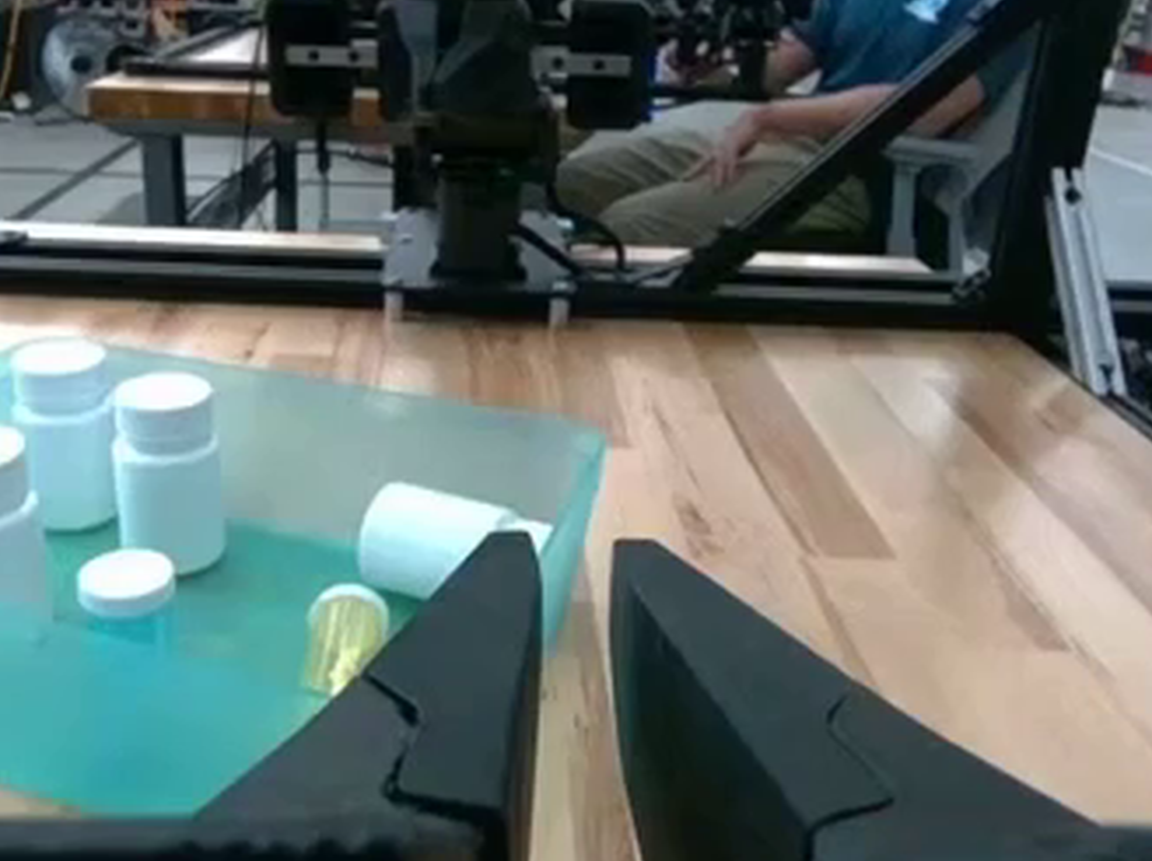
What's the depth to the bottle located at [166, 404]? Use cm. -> 42.9 cm, roughly.
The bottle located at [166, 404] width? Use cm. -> It's about 3.8 cm across.
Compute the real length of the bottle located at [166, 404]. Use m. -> close to 0.078 m
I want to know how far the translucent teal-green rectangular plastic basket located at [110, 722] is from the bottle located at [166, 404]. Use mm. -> The distance is about 145 mm.
